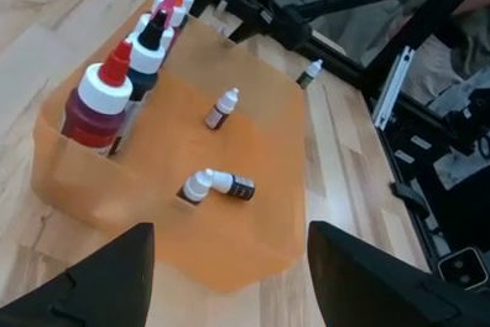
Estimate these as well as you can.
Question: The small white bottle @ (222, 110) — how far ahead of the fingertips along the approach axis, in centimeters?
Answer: 30.6 centimeters

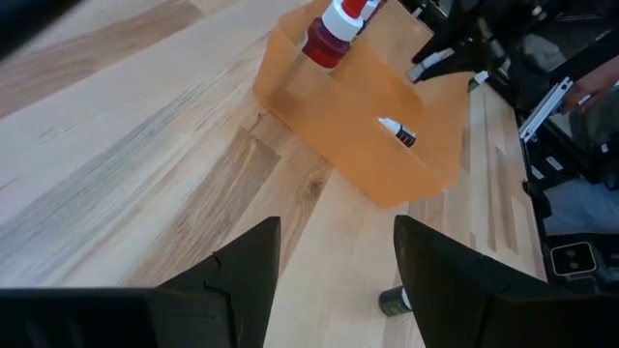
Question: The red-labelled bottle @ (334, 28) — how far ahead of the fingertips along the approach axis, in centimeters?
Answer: 14.0 centimeters

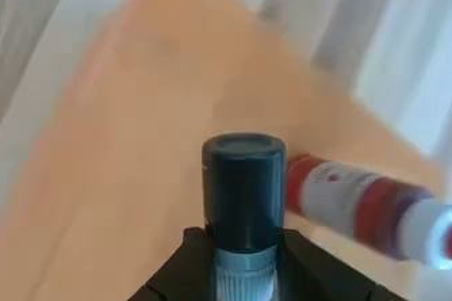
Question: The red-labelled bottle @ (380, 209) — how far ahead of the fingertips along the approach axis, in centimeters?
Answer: 7.7 centimeters

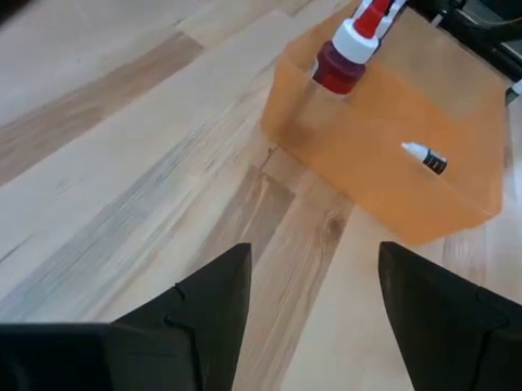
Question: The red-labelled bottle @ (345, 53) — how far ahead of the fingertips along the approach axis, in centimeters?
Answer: 14.4 centimeters

